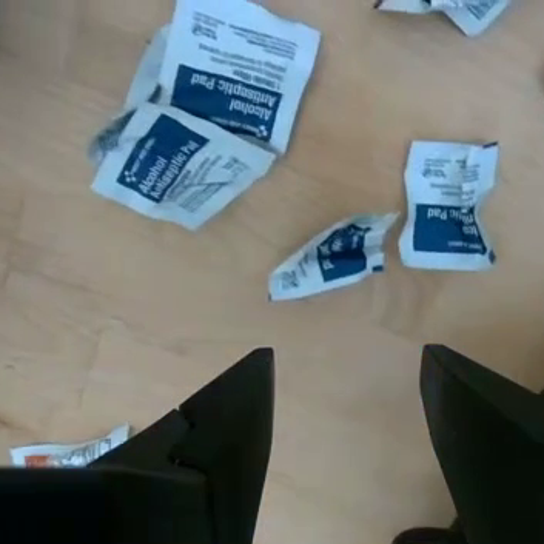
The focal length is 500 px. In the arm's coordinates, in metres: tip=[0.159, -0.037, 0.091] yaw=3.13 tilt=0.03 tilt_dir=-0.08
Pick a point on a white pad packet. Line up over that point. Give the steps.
White pad packet: at (47, 455)
Spot straight below the gripper: (331, 244)
Offset right in the image ≈ -0.135 m
Offset up in the image ≈ -0.108 m
Image right, in the arm's axes = (cos(yaw), sin(yaw)) = (cos(3.13), sin(3.13)) = (-1.000, 0.012)
Image up, in the arm's axes = (-sin(yaw), cos(yaw)) = (-0.012, -1.000)
Move = offset right · image right + offset up · image up = -0.135 · (-1.000, 0.012) + (-0.108) · (-0.012, -1.000) = (0.136, 0.106) m
Goal = tip + move = (0.159, -0.037) + (0.136, 0.106) = (0.295, 0.069) m
Length of the move = √(0.136² + 0.106²) = 0.172 m
Already lined up (within 0.02 m)? 0.172 ≥ 0.02, so no
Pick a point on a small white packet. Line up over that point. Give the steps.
Small white packet: at (181, 167)
Spot straight below the gripper: (331, 244)
Offset right in the image ≈ -0.056 m
Offset up in the image ≈ 0.030 m
Image right, in the arm's axes = (cos(yaw), sin(yaw)) = (cos(3.13), sin(3.13)) = (-1.000, 0.012)
Image up, in the arm's axes = (-sin(yaw), cos(yaw)) = (-0.012, -1.000)
Move = offset right · image right + offset up · image up = -0.056 · (-1.000, 0.012) + 0.030 · (-0.012, -1.000) = (0.056, -0.031) m
Goal = tip + move = (0.159, -0.037) + (0.056, -0.031) = (0.215, -0.068) m
Length of the move = √(0.056² + (-0.031)²) = 0.064 m
Already lined up (within 0.02 m)? 0.064 ≥ 0.02, so no
